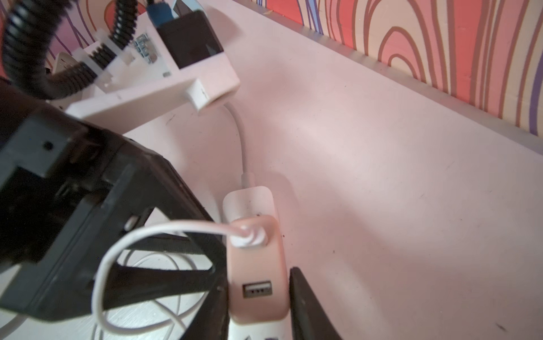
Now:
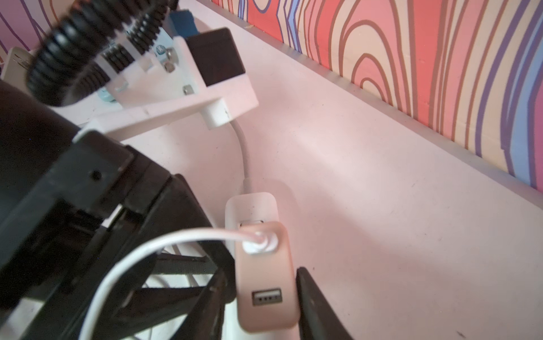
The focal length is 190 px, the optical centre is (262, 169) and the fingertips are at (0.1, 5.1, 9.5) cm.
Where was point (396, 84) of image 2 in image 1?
[430, 58]
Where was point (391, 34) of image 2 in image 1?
[425, 1]
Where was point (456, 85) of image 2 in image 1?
[506, 51]
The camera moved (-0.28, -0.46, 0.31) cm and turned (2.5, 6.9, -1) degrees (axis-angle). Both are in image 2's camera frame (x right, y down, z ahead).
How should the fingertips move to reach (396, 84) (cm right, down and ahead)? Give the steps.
Same point in image 1: (430, 58)
Lens distortion: small
With the camera's turn undone = (430, 58) rotated by (-2.5, -6.9, 1) degrees = (391, 81)
Parallax in x = 391 − 396 = -5 px, too small to triangulate
Depth ≈ 22.5 cm
Right of the camera ≈ 16.0 cm
Down from the camera ≈ -9.4 cm
From the fingertips = (right, down, depth) − fingertips = (16.0, -9.4, 22.5) − (0.1, 5.1, 9.5) = (15.9, -14.5, 13.0) cm
Would the fingertips close on that exact spot? no
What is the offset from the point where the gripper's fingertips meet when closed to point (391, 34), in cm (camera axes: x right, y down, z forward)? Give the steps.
Same point in image 1: (425, 1)
Lens distortion: small
With the camera's turn undone = (425, 1) rotated by (-2.5, -6.9, 1) degrees = (387, 31)
Parallax in x = 387 − 391 = -4 px, too small to triangulate
Depth ≈ 20.4 cm
Right of the camera ≈ 14.0 cm
Down from the camera ≈ -13.6 cm
From the fingertips = (right, down, depth) − fingertips = (14.0, -13.6, 20.4) − (0.1, 5.1, 9.5) = (13.9, -18.7, 10.9) cm
Would the fingertips close on that exact spot? no
